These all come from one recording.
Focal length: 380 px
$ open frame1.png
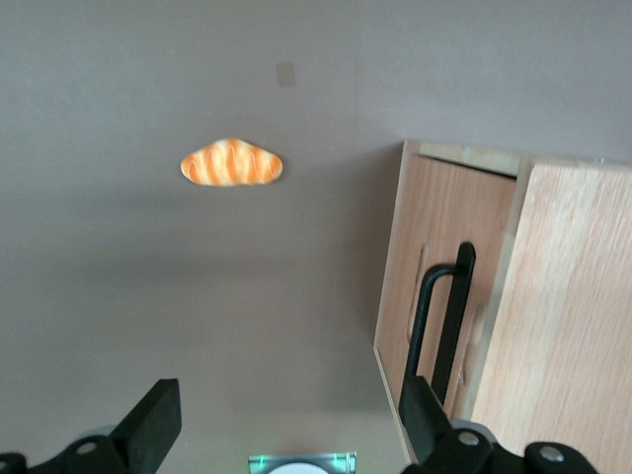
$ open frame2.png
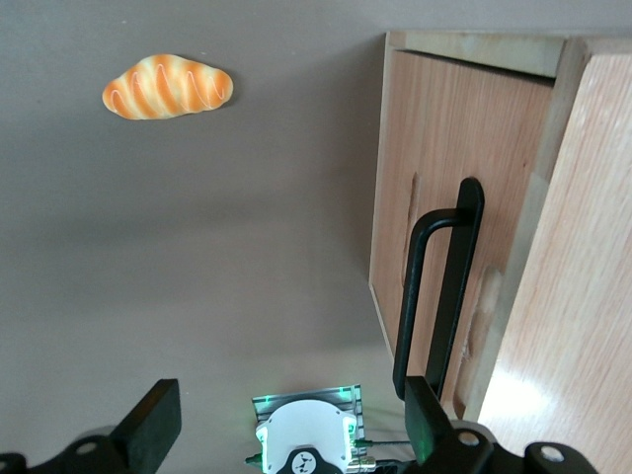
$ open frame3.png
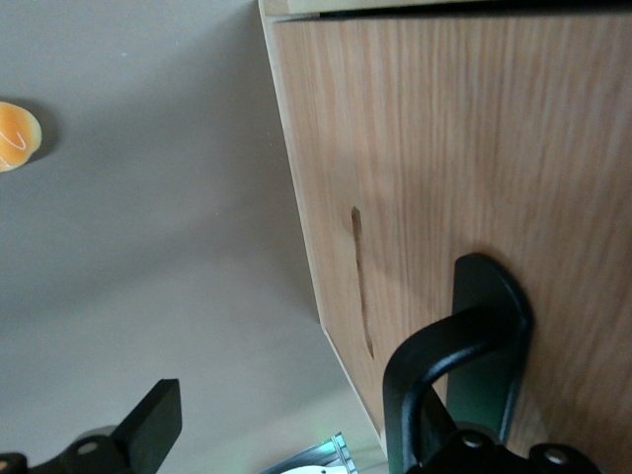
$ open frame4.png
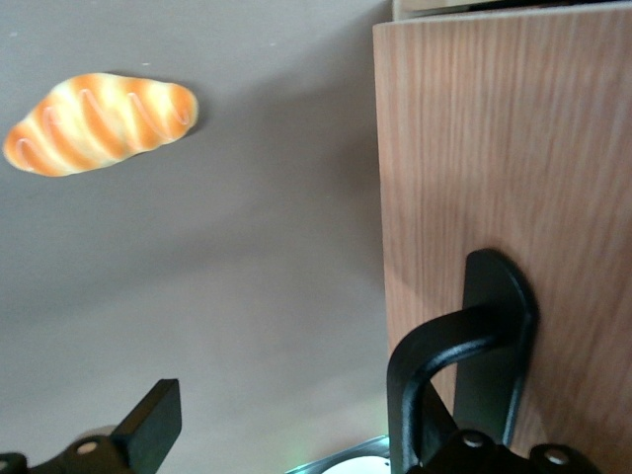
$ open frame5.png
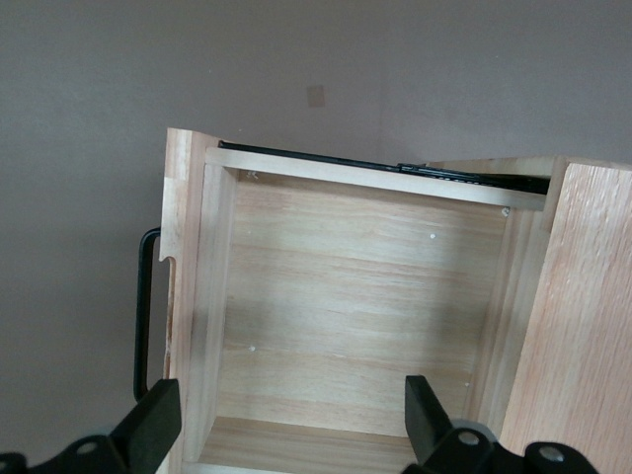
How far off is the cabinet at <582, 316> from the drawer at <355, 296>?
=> about 7.4 inches
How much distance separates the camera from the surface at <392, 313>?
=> about 15.2 inches
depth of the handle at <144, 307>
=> about 12.9 inches
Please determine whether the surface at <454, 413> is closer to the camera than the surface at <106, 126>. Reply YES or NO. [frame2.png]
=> YES
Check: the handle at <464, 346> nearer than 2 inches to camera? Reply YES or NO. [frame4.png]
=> NO
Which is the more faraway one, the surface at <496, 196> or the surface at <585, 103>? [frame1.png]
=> the surface at <585, 103>
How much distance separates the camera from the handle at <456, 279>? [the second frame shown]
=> about 10.0 inches
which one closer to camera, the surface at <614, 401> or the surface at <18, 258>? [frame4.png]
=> the surface at <614, 401>
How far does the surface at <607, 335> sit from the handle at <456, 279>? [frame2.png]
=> about 3.3 inches
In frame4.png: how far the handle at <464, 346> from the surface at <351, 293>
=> about 12.3 inches
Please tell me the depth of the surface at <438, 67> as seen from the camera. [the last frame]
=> about 21.2 inches
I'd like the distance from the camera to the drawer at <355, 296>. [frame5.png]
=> about 15.1 inches
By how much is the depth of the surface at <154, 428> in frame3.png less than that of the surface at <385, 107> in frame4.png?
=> 2.6 inches
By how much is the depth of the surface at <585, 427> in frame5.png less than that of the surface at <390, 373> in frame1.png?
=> 9.6 inches
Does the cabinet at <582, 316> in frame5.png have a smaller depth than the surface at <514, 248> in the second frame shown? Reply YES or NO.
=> NO
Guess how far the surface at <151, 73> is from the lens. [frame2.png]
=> about 15.3 inches
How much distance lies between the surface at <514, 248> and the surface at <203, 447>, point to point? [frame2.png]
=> about 30.1 inches
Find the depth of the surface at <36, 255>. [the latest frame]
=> about 22.9 inches
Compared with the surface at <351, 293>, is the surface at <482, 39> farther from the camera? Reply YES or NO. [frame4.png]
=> NO
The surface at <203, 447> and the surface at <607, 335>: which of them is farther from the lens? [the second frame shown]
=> the surface at <203, 447>
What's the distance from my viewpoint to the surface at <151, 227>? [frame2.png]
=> about 20.0 inches
